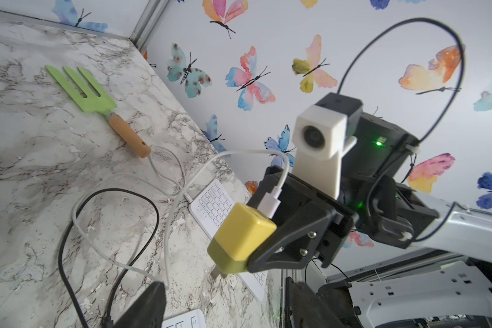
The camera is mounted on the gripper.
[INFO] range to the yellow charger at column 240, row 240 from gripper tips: 43 millimetres.
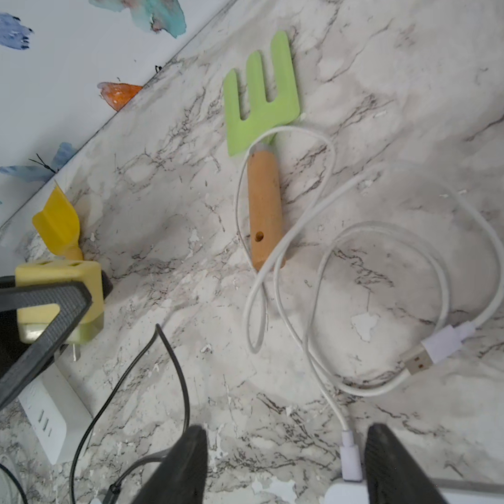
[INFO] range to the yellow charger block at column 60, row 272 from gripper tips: 145 millimetres.
